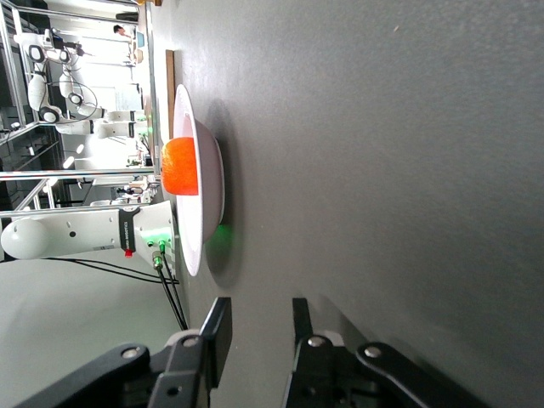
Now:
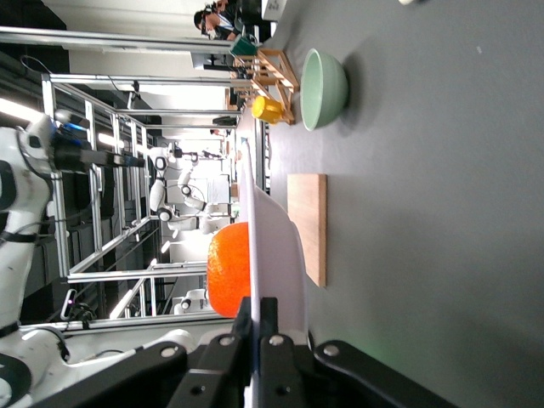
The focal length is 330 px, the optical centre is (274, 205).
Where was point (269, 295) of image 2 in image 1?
moved
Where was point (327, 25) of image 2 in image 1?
out of view
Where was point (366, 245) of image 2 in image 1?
hidden
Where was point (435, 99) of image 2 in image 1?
out of view
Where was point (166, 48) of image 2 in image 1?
out of view
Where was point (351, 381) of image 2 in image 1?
on the gripper
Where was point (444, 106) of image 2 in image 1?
out of view
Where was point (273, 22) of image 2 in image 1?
out of view
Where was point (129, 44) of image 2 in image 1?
out of view
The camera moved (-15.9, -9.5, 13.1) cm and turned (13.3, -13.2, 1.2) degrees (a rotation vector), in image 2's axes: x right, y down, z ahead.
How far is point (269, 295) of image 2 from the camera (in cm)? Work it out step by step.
In image 1: it moved, so can't triangulate
Depth by eye ≈ 16.6 cm
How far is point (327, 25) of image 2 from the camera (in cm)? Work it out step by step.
In image 1: out of view, so can't triangulate
Depth by eye ≈ 63.5 cm
